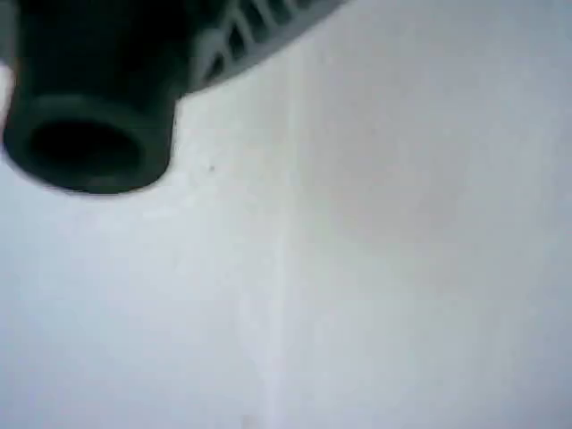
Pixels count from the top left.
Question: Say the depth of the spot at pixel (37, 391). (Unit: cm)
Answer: Somewhere near 25.2 centimetres.

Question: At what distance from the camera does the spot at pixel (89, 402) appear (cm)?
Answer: 24.8 centimetres or so.

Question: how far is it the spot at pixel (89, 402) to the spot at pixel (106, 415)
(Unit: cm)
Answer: My estimate is 1.4 centimetres.

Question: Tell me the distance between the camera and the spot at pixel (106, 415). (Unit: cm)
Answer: Close to 24.5 centimetres.

